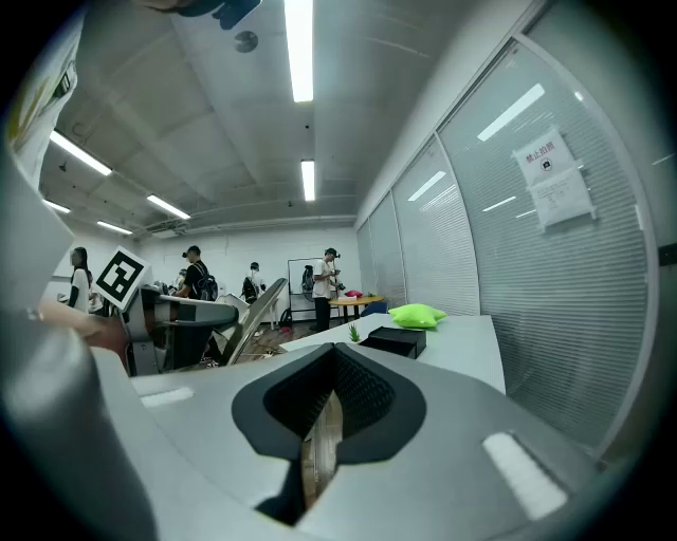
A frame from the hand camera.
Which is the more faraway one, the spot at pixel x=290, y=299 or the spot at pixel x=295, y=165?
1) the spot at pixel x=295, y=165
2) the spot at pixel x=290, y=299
2
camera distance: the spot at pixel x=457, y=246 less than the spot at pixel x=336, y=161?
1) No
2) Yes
2
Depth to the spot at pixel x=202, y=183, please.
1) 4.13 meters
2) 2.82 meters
2
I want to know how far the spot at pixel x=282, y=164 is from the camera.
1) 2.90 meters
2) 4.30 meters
1
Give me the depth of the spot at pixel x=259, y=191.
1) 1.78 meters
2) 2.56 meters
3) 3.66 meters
3
